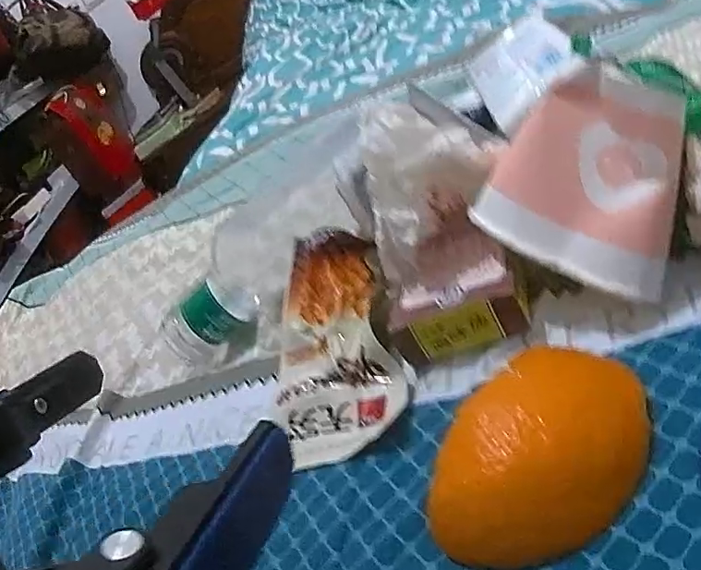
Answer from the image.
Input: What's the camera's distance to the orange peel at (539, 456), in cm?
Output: Maybe 16.4 cm.
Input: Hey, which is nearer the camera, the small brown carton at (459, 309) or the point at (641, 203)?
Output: That would be the point at (641, 203).
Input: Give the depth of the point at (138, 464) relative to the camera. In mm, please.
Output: Somewhere near 332 mm.
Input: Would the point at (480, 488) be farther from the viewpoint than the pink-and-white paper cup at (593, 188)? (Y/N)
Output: N
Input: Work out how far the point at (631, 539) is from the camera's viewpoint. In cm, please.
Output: Looks like 14.9 cm.
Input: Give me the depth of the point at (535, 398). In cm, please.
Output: The point at (535, 398) sits about 18.0 cm away.
